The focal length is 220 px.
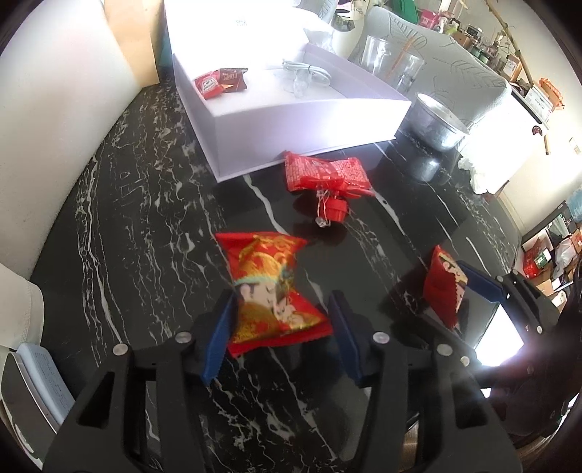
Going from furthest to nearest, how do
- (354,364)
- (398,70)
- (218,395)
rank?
(398,70), (218,395), (354,364)

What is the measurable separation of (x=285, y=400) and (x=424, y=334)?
10.2cm

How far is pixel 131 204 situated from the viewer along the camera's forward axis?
149mm

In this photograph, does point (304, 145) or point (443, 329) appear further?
point (304, 145)

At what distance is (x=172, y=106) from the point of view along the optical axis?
22.3 cm

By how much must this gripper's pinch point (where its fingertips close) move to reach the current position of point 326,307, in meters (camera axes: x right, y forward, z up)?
(0.027, 0.002, -0.011)

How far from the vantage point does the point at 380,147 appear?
0.227 metres

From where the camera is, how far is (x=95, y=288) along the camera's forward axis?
112 mm

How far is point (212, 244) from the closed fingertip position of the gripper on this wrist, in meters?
0.055

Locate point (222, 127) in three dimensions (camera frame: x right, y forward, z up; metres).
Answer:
(-0.039, 0.129, 0.068)

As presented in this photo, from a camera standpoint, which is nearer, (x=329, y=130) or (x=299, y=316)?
(x=299, y=316)

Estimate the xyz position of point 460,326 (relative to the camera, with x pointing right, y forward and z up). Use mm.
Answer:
(150, 133, -79)

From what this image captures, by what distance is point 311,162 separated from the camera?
183mm

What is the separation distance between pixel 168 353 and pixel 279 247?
7.2 cm

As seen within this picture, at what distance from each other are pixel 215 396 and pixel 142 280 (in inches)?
3.36

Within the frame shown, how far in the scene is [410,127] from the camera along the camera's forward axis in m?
0.260

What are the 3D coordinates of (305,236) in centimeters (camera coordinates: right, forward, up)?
(1.5, 15.5, -0.2)

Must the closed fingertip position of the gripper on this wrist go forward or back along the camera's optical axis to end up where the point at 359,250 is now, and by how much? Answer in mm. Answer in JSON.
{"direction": "forward", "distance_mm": 25}

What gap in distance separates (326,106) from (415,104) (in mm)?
186

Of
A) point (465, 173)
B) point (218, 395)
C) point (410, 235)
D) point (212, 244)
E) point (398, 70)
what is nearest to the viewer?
point (218, 395)

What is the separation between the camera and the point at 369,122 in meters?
0.195

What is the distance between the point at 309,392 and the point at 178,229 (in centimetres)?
13.5

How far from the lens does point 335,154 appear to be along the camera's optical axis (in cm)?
20.5

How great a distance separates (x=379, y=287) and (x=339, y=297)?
5.5 centimetres

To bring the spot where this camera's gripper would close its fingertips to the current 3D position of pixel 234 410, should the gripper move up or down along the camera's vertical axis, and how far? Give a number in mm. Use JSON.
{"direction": "down", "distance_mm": 64}

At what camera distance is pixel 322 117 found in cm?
16.2

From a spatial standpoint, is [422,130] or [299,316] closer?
[299,316]
